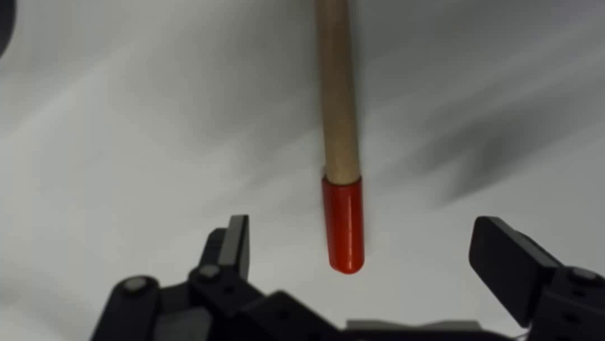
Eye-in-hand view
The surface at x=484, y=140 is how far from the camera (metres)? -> about 0.174 metres
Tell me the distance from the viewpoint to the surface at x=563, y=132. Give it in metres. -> about 0.173 metres
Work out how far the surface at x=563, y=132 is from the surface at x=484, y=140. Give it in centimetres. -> about 3.1 centimetres
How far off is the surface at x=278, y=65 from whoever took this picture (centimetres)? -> about 16.0 centimetres
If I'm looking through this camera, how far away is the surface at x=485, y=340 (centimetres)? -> about 9.5 centimetres
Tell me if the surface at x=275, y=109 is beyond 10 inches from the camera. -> no
